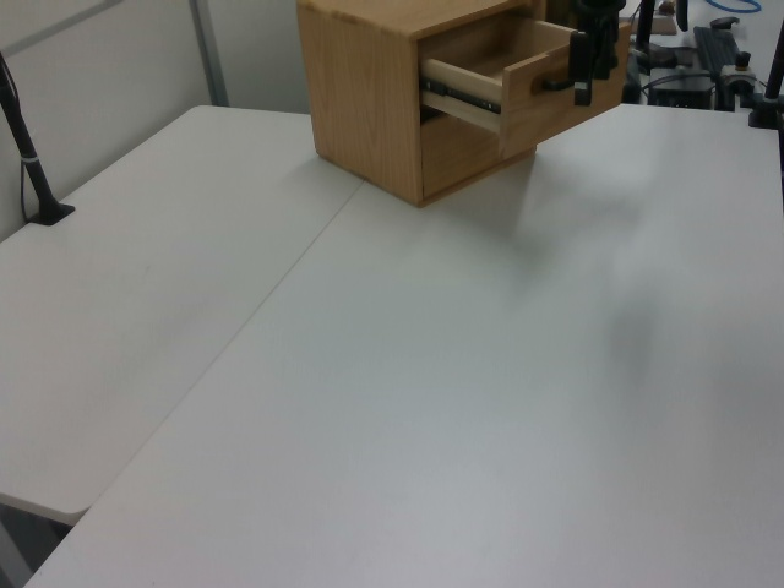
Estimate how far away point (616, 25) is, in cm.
104.6
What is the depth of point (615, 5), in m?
0.949
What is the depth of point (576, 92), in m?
1.007
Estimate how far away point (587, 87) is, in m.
1.003
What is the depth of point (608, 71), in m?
1.072
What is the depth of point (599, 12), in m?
0.952
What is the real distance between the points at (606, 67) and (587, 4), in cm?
14.1
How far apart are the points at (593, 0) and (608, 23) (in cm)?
6.4
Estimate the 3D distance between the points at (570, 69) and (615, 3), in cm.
9.5
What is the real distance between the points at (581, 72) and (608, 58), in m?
0.117
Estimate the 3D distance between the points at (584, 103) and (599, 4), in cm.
12.7
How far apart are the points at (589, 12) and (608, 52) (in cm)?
11.6
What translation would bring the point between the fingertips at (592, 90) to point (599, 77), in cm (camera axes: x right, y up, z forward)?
1.9, 2.6, 3.0
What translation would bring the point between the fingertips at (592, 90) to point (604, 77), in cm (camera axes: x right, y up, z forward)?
2.5, 2.5, 2.6
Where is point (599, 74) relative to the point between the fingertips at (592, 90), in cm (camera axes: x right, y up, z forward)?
1.8, 3.0, 2.6
